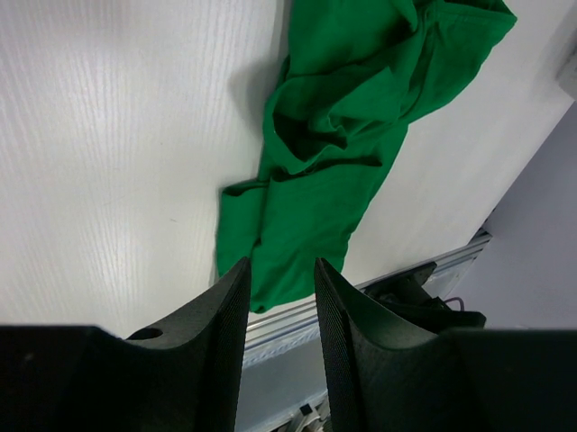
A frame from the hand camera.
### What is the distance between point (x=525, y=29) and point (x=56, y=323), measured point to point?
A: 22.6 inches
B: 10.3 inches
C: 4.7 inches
A

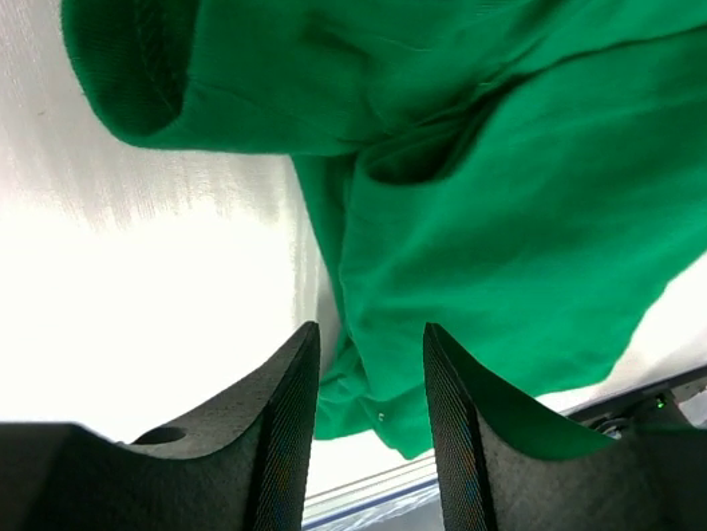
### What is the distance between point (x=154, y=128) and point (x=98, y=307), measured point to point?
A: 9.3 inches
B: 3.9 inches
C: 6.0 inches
B

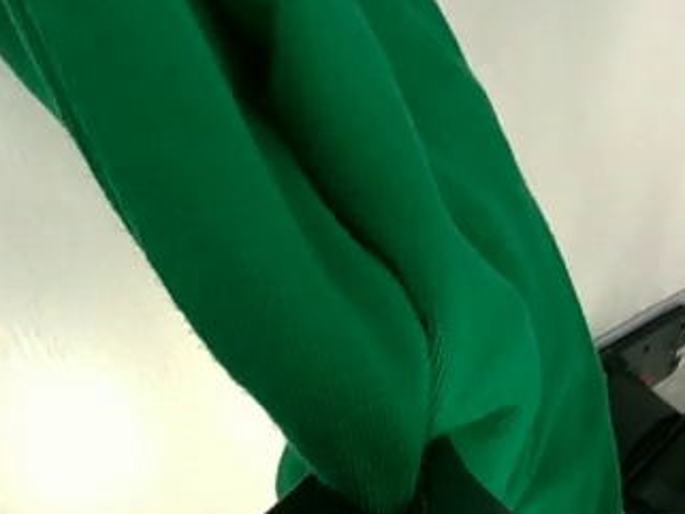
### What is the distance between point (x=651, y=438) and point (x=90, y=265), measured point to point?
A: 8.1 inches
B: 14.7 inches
B

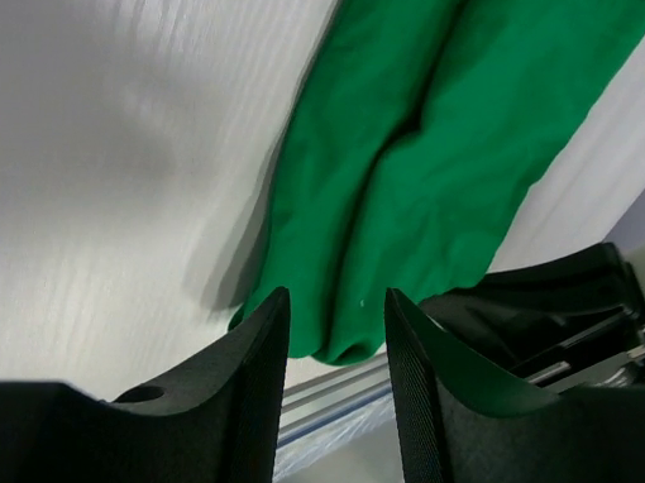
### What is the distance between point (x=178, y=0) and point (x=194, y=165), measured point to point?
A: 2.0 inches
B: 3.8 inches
A

